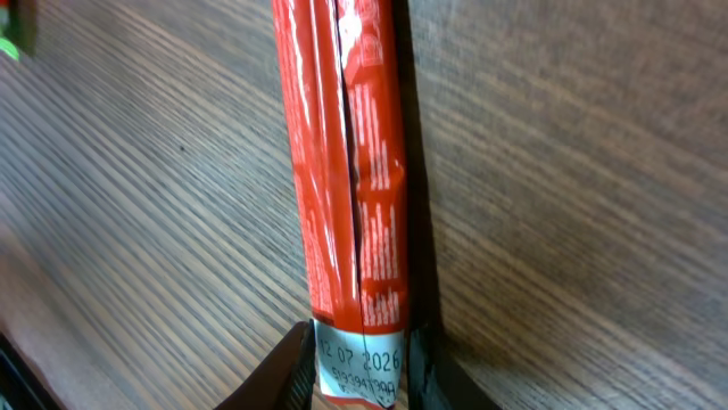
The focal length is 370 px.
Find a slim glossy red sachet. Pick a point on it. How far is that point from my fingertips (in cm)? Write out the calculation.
Where the fingertips would meet: pixel (359, 339), depth ≈ 9.5 cm
Slim glossy red sachet: pixel (334, 34), depth ≈ 7.6 cm
Ahead = object depth - fingertip depth = 7.6 - 9.5 = -1.9 cm
Right of the fingertips ≈ -0.5 cm
Down from the fingertips ≈ -7.0 cm
Straight-line distance = √(ahead² + right² + down²) = √((-1.9)² + (-0.5)² + (-7.0)²) = 7.3 cm
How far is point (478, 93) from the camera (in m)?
0.077
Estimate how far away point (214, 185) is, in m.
0.122
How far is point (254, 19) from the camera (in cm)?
10.0
